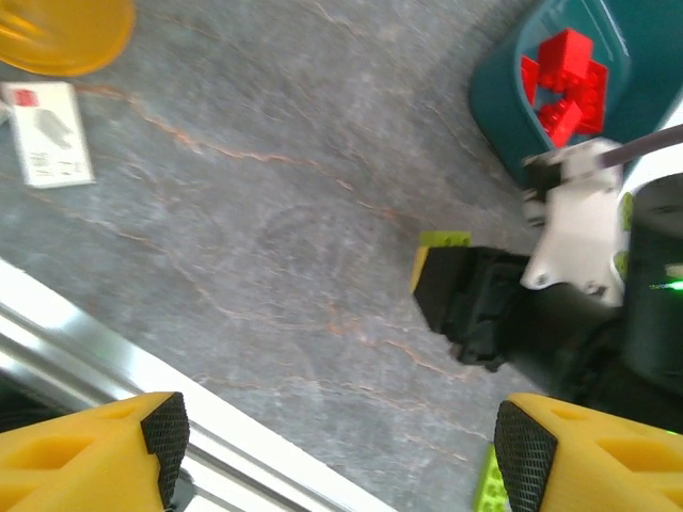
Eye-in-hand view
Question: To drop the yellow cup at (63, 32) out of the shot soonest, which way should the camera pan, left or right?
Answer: right

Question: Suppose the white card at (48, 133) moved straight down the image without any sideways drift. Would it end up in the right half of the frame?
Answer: no

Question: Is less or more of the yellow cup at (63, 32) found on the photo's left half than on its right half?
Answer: more

